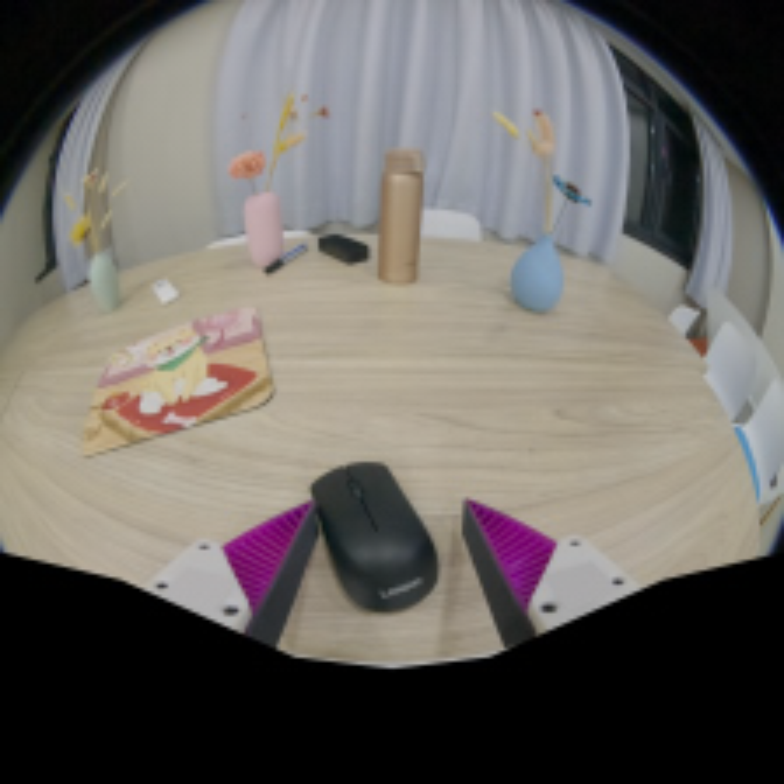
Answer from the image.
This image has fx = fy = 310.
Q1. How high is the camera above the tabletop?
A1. 20.0 cm.

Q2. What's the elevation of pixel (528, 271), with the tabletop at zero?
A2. 6.7 cm.

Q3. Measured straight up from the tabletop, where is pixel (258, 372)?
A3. 0.0 cm.

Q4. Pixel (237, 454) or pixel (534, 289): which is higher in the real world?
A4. Pixel (534, 289).

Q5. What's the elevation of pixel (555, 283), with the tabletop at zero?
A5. 6.3 cm.

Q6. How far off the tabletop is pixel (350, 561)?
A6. 4.0 cm.

